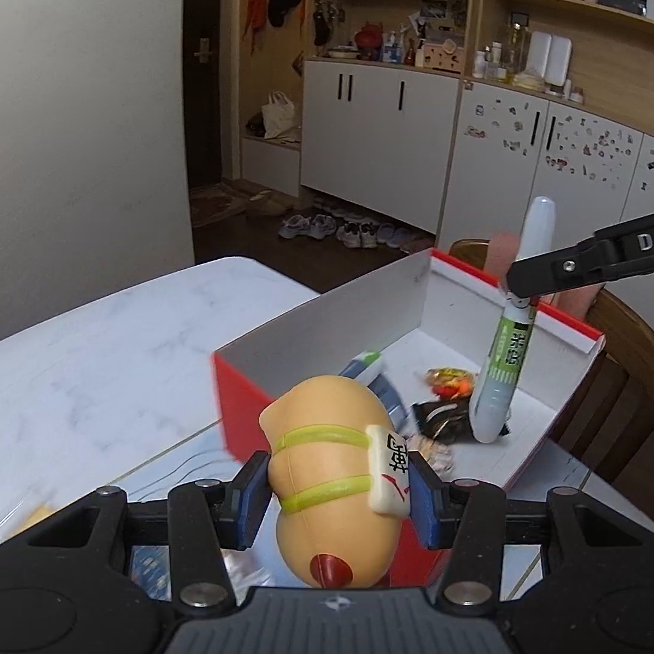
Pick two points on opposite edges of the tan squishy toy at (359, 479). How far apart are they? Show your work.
True size ≈ 4.0 cm
Edge pixels: (274, 492), (407, 472)
Size in the image = √((407 − 274)² + (492 − 472)²) = 134 px
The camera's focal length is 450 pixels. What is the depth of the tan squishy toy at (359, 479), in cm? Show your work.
Depth = focal length × true size / size in the image = 450 × 4.0 / 134 = 13.4 cm
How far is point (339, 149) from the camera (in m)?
2.302
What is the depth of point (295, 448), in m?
0.134
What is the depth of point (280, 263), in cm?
222.5
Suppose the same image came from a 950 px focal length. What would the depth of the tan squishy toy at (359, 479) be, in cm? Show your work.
Depth = focal length × true size / size in the image = 950 × 4.0 / 134 = 28.4 cm
